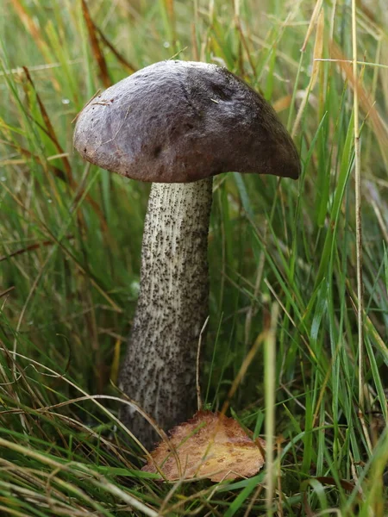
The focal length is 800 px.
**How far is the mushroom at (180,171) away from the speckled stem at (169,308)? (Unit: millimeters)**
~79 millimeters

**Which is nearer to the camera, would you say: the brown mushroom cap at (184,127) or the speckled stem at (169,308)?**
Pretty sure it's the brown mushroom cap.

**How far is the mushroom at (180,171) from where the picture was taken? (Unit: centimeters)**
I'd estimate 26.5 centimeters.

